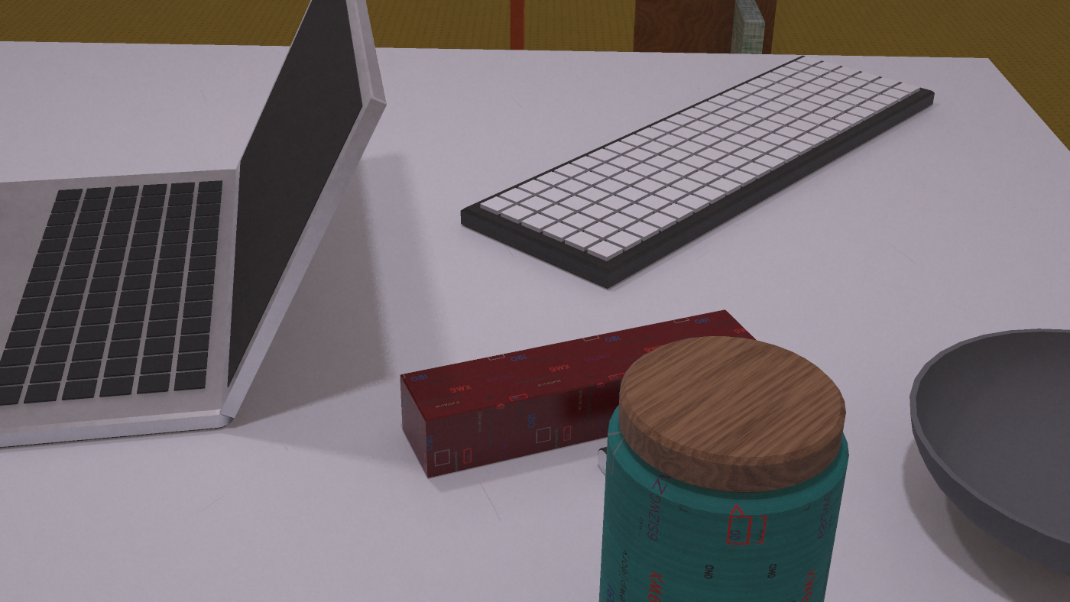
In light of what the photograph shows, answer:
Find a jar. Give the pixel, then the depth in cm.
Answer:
[722,476], 42.2 cm

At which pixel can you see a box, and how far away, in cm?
[532,395], 63.4 cm

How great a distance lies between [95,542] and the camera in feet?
1.93

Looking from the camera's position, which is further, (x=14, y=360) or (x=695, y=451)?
(x=14, y=360)

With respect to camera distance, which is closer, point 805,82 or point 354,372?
point 354,372

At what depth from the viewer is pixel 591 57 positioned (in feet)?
3.84

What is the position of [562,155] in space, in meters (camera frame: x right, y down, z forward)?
(0.021, -0.112, 0.978)

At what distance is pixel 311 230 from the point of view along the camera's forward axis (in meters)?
0.62

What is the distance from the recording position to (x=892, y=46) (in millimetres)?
3595

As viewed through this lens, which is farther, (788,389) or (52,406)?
(52,406)

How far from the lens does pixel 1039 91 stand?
330.7 cm

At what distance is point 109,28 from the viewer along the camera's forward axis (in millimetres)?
3639

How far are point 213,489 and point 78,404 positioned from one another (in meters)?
0.10

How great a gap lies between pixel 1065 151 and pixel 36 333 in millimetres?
764

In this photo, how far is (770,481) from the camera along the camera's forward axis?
1.391 feet

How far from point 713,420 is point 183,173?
1.912ft

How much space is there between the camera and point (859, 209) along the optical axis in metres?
0.90

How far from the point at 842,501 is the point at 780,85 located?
52.8 cm

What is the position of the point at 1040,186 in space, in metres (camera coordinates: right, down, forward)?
(0.374, -0.085, 0.942)
